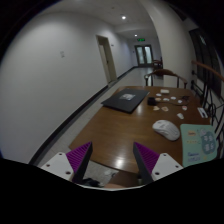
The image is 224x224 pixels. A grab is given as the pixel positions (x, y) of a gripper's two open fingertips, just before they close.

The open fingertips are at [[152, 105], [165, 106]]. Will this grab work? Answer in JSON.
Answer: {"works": false, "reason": "slips"}

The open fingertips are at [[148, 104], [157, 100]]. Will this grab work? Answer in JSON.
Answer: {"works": false, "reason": "slips"}

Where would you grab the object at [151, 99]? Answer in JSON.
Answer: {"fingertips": [[145, 102], [158, 103]]}

